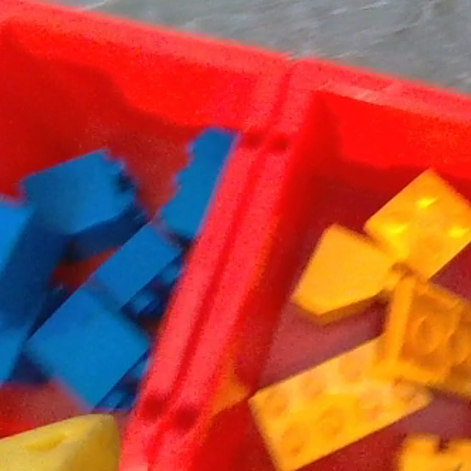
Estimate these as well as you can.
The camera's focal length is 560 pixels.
The yellow brick located at (426, 223) is approximately 1.3 inches in width.
From the viewpoint of this photo, the yellow brick located at (426, 223) is 8.2 inches away.
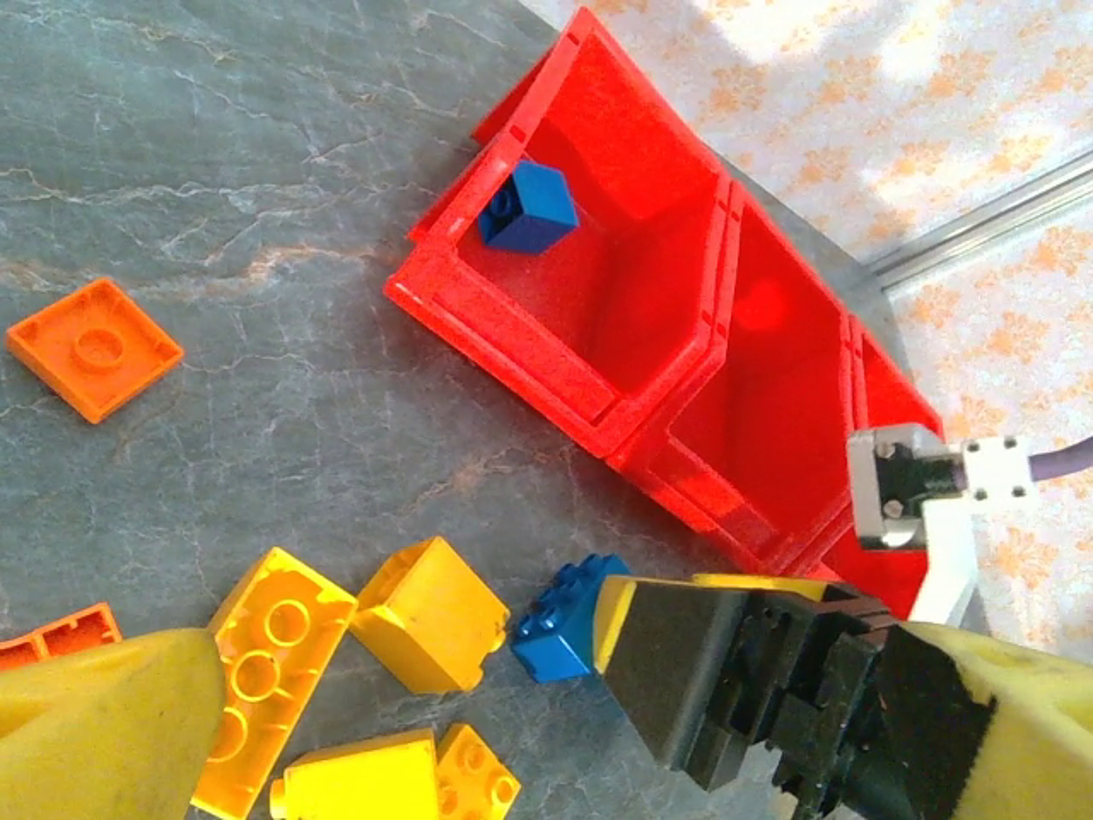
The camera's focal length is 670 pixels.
The orange square located at (93, 345) is approximately 1.3 inches in width.
From the viewpoint of this photo, the orange square located at (93, 345) is 7.7 inches away.
